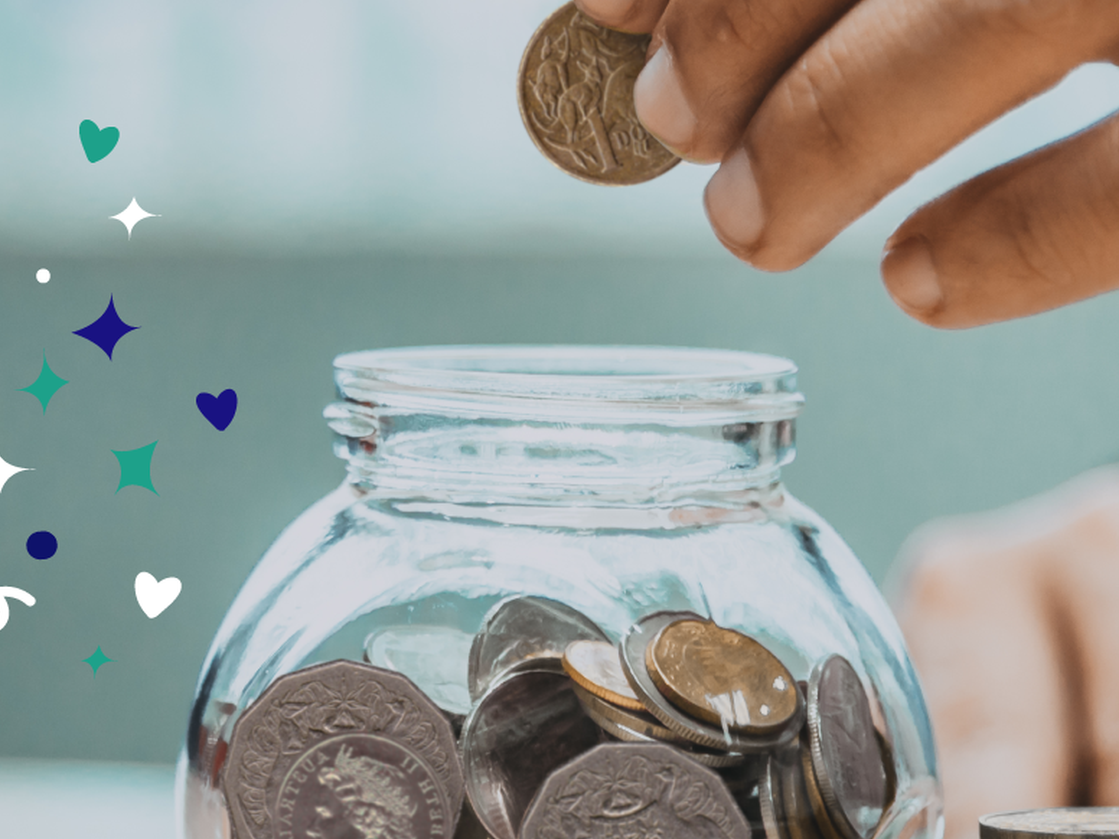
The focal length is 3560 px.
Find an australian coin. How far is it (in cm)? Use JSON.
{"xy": [343, 789], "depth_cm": 42.9}
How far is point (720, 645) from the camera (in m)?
0.438
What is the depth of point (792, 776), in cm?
43.3
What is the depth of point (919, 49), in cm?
43.3
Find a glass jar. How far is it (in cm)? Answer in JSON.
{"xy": [553, 737], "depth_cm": 42.7}
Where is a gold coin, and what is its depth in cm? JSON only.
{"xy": [587, 101], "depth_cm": 50.4}
